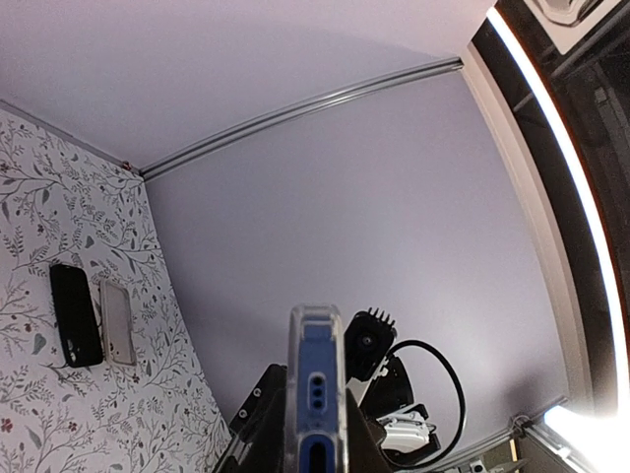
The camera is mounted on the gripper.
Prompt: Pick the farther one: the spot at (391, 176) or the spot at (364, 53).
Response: The spot at (391, 176).

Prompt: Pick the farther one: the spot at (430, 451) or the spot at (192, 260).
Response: The spot at (192, 260).

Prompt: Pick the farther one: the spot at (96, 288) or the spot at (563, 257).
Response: The spot at (563, 257).

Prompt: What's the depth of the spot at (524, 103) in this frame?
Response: About 206 cm.

